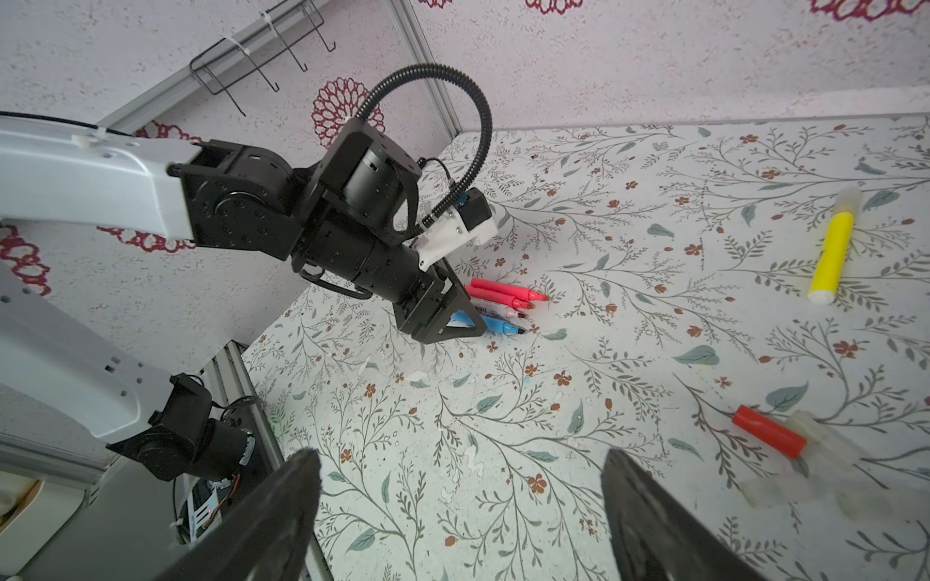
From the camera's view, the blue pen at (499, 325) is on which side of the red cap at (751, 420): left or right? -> Left.
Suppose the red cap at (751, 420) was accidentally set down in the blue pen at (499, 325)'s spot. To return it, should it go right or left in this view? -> Right.
